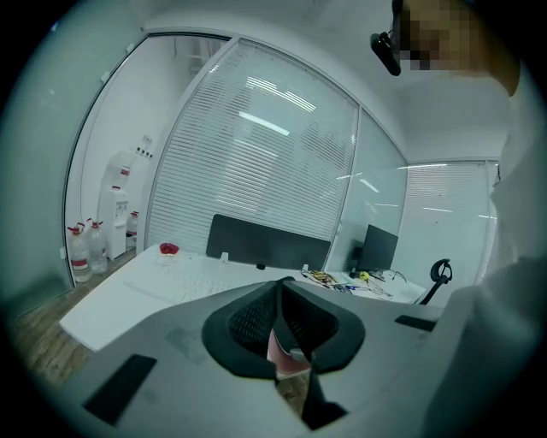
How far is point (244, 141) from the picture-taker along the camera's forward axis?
2.119ft

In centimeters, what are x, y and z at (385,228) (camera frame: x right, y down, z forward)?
(125.0, 11.7, 121.7)

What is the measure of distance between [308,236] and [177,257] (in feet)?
2.462

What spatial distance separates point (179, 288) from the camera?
1.106ft

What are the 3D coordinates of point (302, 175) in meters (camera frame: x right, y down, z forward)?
(0.175, -0.275, 0.795)

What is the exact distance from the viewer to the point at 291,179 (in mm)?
772

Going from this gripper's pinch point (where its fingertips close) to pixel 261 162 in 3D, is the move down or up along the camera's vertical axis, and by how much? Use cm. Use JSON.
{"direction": "up", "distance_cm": 37.5}

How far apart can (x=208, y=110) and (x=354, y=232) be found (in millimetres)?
1372

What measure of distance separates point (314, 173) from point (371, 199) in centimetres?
69.9

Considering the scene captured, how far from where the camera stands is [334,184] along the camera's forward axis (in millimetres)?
889

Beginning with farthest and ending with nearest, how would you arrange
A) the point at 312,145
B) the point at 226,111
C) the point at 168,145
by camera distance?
the point at 312,145 > the point at 226,111 > the point at 168,145

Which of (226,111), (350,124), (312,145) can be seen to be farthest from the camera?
(350,124)

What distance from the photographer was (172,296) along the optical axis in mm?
290

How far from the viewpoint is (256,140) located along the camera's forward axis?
0.669 m

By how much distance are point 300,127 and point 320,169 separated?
313 millimetres

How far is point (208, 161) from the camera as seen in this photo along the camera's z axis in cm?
60.2

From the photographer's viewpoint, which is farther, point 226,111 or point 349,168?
point 349,168

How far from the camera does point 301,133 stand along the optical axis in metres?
0.751

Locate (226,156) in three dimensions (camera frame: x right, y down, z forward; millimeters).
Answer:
(-266, -336, 627)

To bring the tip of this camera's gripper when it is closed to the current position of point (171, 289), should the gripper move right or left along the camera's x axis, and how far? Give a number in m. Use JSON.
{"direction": "left", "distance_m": 0.341}

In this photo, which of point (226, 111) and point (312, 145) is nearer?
point (226, 111)

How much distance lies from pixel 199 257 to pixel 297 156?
82.0cm

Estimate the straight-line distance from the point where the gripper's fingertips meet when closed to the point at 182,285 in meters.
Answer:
0.449

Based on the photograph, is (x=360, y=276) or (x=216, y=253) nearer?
(x=216, y=253)

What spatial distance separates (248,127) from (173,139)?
0.417 metres

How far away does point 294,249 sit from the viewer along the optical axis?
0.794m

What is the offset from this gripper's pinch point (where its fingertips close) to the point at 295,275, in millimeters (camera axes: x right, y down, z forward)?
(114, 300, 654)
